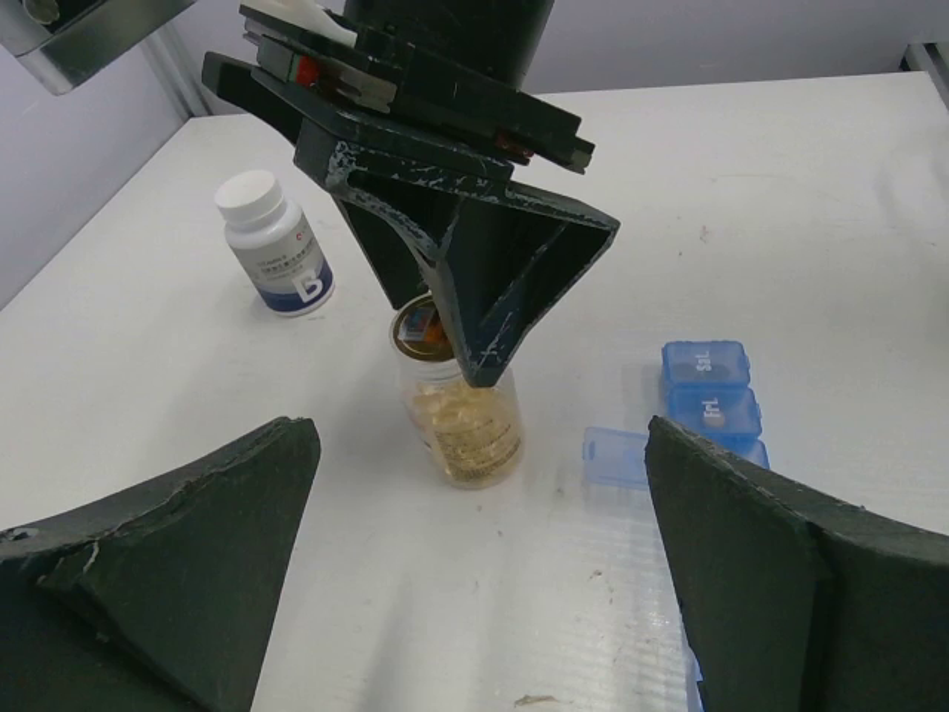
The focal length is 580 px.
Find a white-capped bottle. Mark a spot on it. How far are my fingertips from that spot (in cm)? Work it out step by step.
Where the fingertips would meet: pixel (475, 432), depth ~ 14.9 cm
White-capped bottle: pixel (276, 252), depth ~ 35.6 cm
Ahead = object depth - fingertip depth = 35.6 - 14.9 = 20.7 cm
Right of the fingertips ~ -12.2 cm
Down from the fingertips ~ -8.5 cm
Total distance = sqrt(ahead**2 + right**2 + down**2) = sqrt(20.7**2 + (-12.2)**2 + (-8.5)**2) = 25.5 cm
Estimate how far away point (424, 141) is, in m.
0.13
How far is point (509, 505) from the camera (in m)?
0.28
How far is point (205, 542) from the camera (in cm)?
9.4
